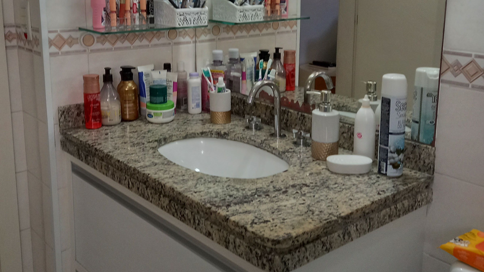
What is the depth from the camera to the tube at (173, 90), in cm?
168.4
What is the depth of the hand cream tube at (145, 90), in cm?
167.7
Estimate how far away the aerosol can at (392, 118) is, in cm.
116.7
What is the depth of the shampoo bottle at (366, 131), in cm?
124.9
